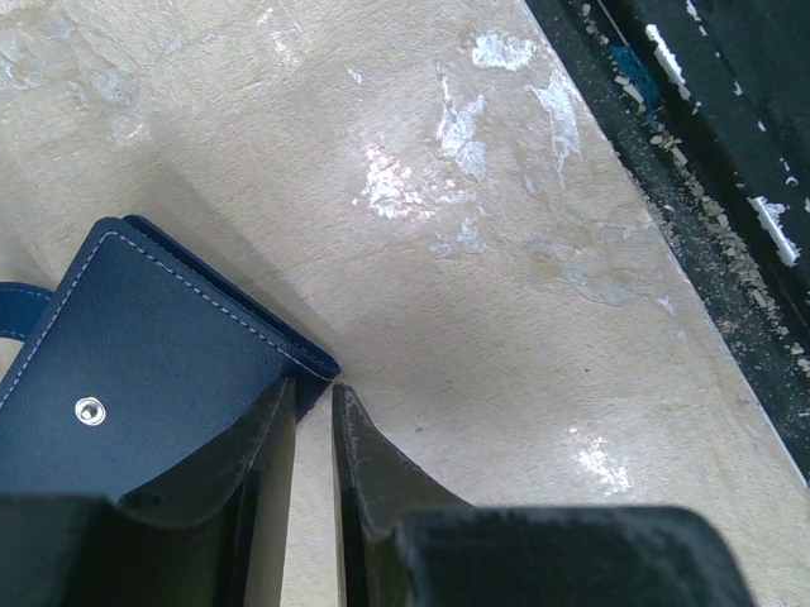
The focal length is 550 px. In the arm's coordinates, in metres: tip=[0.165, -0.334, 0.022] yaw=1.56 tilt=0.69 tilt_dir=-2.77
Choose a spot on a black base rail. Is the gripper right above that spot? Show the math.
Black base rail: at (760, 190)
Where the gripper would land: (313, 397)
Gap right in the image ≈ 0.101 m
Gap up in the image ≈ 0.057 m
Image right, in the arm's axes = (cos(yaw), sin(yaw)) = (cos(1.56), sin(1.56)) = (0.011, 1.000)
Image up, in the arm's axes = (-sin(yaw), cos(yaw)) = (-1.000, 0.011)
Move = gap right × image right + gap up × image up = 0.101 × (0.011, 1.000) + 0.057 × (-1.000, 0.011) = (-0.056, 0.102) m
Goal = tip + move = (0.165, -0.334) + (-0.056, 0.102) = (0.109, -0.232) m
Distance to move = √((-0.056)² + 0.102²) = 0.116 m
Lined up (within 0.02 m)? 0.116 ≥ 0.02, so no
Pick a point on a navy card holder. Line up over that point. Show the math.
Navy card holder: at (141, 340)
Where the gripper would land: (313, 397)
Gap right in the image ≈ -0.044 m
Gap up in the image ≈ 0.016 m
Image right, in the arm's axes = (cos(yaw), sin(yaw)) = (cos(1.56), sin(1.56)) = (0.011, 1.000)
Image up, in the arm's axes = (-sin(yaw), cos(yaw)) = (-1.000, 0.011)
Move = gap right × image right + gap up × image up = -0.044 × (0.011, 1.000) + 0.016 × (-1.000, 0.011) = (-0.016, -0.044) m
Goal = tip + move = (0.165, -0.334) + (-0.016, -0.044) = (0.149, -0.378) m
Distance to move = √((-0.016)² + (-0.044)²) = 0.047 m
Lined up before moving (within 0.02 m)? 0.047 ≥ 0.02, so no
